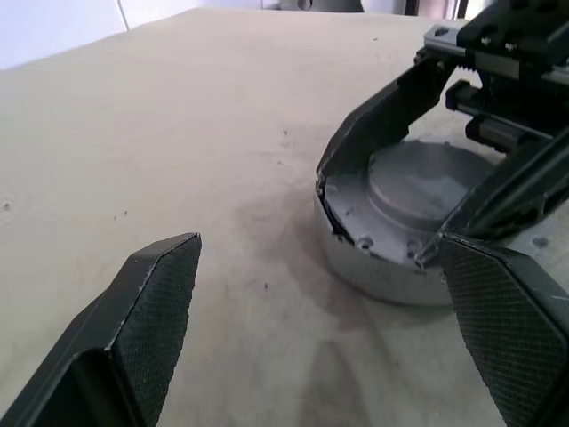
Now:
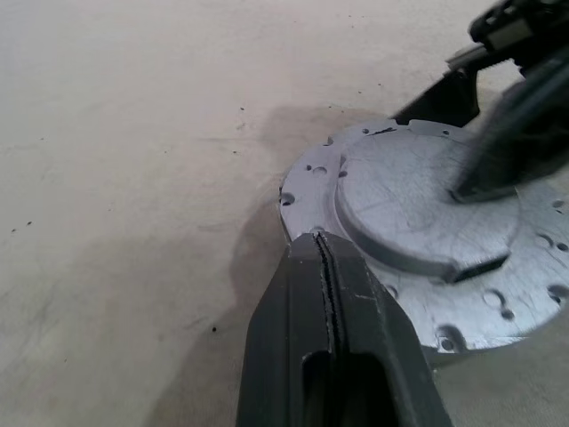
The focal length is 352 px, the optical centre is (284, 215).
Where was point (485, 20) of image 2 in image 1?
moved
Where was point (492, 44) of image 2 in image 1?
moved
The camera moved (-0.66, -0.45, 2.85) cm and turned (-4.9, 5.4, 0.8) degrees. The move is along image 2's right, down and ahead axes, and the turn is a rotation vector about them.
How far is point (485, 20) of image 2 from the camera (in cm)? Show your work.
Match in image 1: it moved, so can't triangulate
Depth ≈ 15.1 cm
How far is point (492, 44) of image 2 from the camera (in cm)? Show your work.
Match in image 1: it moved, so can't triangulate
Depth ≈ 15.0 cm
